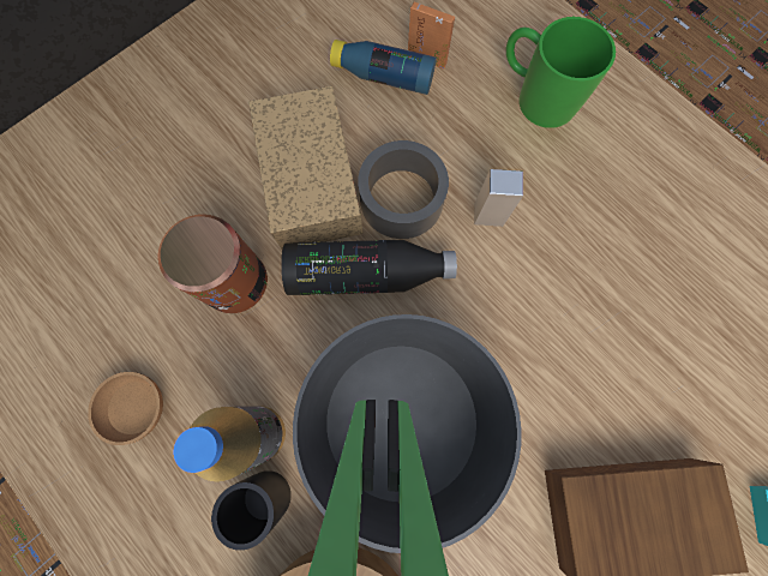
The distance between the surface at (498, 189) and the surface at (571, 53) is 22.2 cm.
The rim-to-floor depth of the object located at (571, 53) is 8.9 cm.
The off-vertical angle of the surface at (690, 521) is 90 degrees.
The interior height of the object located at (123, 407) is 1.8 cm.
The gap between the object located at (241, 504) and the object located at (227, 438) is 0.7 cm.
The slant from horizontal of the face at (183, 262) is 0 degrees.
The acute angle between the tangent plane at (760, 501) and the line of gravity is 0 degrees.
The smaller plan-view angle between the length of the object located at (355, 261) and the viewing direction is 89 degrees.
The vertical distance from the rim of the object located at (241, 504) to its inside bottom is 7.7 cm.
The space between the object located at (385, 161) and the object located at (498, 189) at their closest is 3.7 cm.
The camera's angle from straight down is 14 degrees.
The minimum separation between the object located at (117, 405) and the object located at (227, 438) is 6.9 cm.
